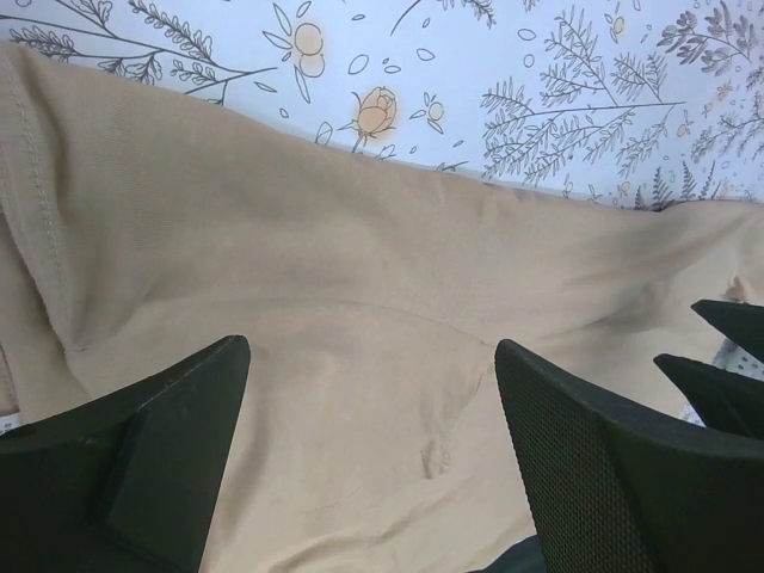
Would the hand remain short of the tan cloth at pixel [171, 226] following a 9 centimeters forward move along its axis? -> No
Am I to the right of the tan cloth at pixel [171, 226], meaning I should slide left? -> Yes
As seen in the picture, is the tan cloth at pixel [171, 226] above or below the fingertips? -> Above
